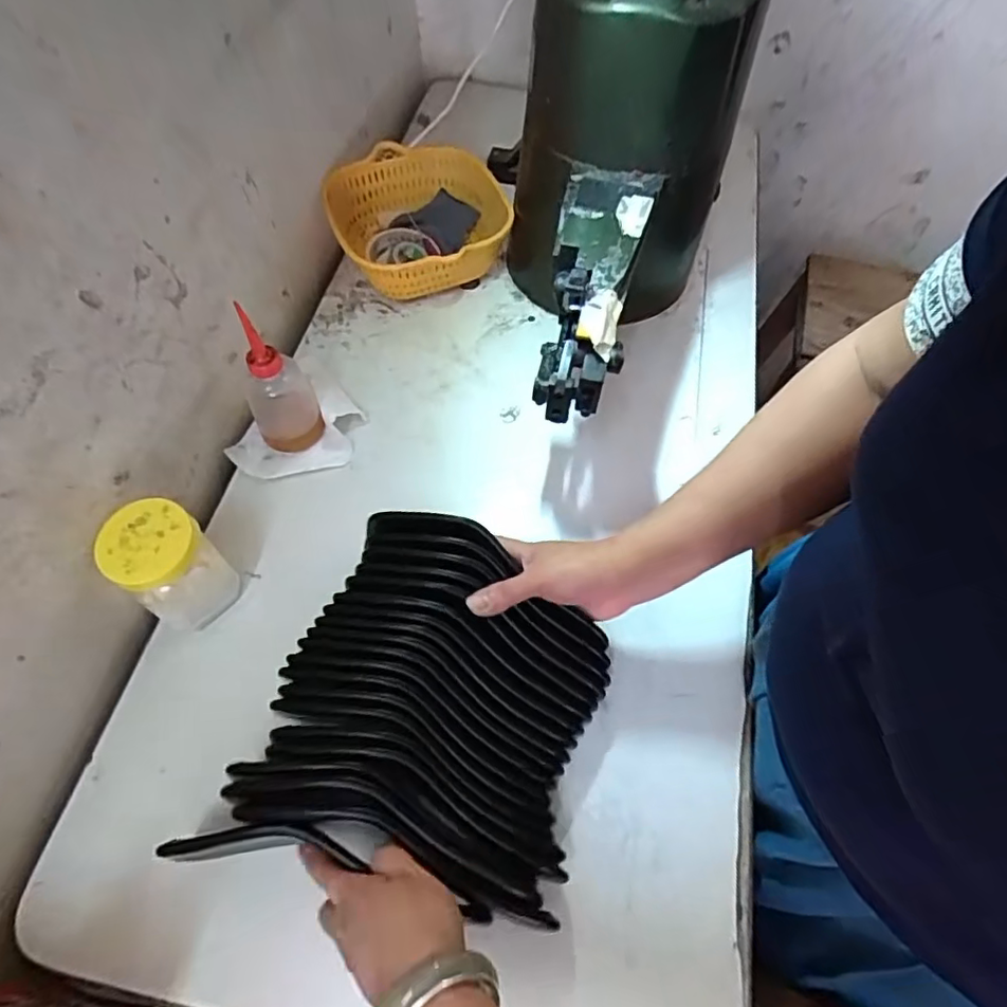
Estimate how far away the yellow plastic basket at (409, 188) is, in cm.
77.0
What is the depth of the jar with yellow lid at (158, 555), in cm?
51.9
